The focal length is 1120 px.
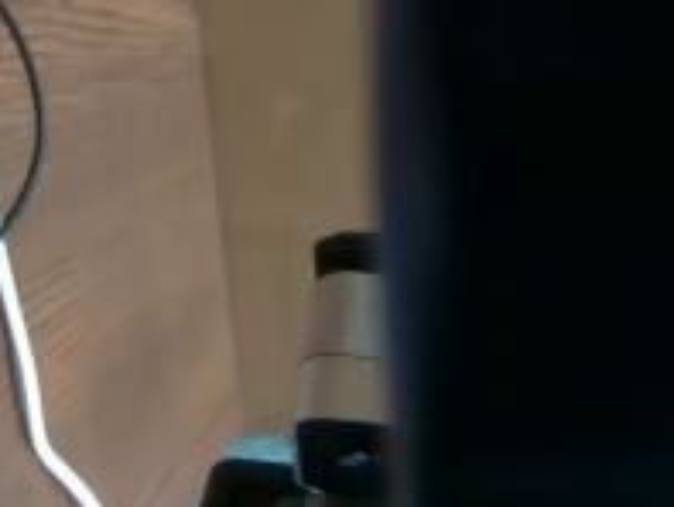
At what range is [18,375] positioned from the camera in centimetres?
69.0

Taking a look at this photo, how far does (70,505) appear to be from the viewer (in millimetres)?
751

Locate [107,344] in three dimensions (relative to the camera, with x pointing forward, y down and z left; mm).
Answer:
(819, 64, 157)

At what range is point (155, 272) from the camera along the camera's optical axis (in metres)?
0.910

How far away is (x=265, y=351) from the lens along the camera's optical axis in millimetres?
1118

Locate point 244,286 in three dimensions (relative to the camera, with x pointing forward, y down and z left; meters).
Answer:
(1.100, 0.032, 0.084)

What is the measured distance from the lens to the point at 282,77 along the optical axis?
1.039 meters

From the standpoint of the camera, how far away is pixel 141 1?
891mm

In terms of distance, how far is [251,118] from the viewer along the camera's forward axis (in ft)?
3.456

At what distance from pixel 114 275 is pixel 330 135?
295mm

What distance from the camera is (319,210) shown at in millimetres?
1069

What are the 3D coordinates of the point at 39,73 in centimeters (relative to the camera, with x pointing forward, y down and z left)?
(72.3, -11.0, 17.8)

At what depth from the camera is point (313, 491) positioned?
0.227 metres
